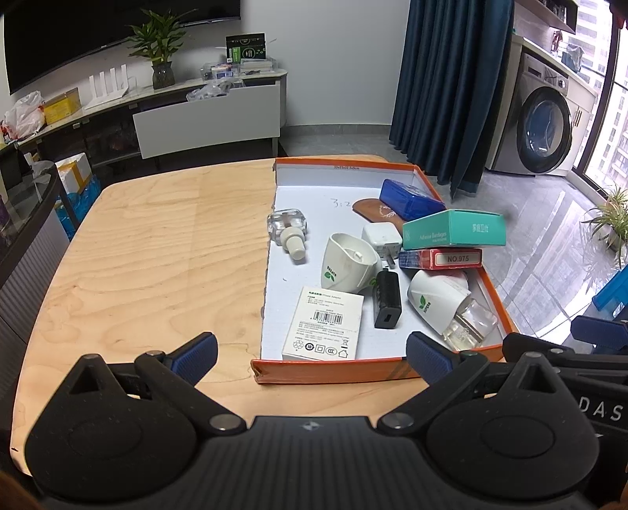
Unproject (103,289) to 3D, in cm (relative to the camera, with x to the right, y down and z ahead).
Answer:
(-22.1, 1.7, 24.8)

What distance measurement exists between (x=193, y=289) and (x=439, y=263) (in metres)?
0.21

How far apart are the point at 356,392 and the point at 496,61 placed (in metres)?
1.03

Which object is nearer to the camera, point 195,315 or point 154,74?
point 195,315

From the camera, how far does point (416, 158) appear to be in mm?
1142

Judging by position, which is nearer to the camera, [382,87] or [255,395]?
[255,395]

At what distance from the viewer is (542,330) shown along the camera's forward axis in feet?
2.60

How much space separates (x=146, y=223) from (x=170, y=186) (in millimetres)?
90

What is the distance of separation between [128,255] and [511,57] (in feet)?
4.92

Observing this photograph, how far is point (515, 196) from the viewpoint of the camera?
4.122 feet

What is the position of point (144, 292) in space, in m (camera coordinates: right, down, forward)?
(-0.164, 0.019, 0.248)

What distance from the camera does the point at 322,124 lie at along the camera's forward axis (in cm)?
133.2

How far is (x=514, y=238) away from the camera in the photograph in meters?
1.13

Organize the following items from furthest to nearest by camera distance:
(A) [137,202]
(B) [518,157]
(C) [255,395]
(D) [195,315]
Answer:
1. (B) [518,157]
2. (A) [137,202]
3. (D) [195,315]
4. (C) [255,395]

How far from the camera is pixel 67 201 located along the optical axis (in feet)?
1.49

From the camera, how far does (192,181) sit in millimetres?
393

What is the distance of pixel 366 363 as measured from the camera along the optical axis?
176mm

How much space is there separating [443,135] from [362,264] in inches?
41.34

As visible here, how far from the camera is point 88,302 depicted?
234mm

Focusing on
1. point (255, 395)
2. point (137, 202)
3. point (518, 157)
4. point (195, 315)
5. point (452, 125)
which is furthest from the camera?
point (518, 157)

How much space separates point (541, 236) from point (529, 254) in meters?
0.23

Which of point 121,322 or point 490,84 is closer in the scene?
point 121,322

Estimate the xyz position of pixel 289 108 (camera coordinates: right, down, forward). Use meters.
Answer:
(-0.122, -0.788, 1.238)
